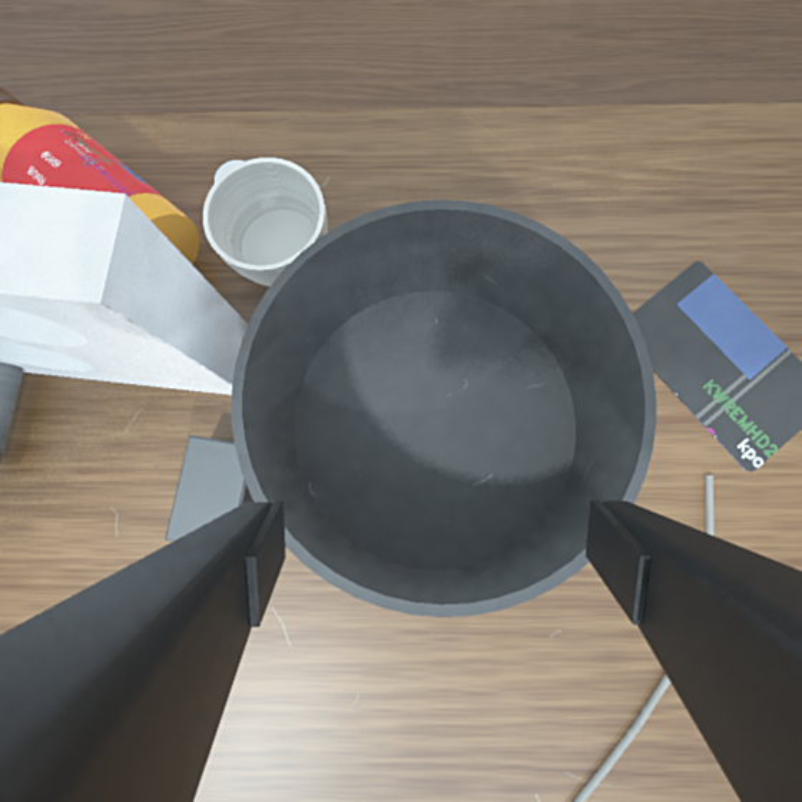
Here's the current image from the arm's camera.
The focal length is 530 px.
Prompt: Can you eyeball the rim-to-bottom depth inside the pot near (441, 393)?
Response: Approximately 68 mm.

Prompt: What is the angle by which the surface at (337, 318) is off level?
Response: Approximately 86 deg.

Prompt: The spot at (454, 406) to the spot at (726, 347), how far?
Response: Approximately 127 mm.

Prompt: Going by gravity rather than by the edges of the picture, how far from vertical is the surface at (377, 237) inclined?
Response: Approximately 0 deg.

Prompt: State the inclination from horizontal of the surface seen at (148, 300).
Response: Approximately 90 deg.

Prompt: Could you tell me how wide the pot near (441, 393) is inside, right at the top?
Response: Approximately 128 mm.

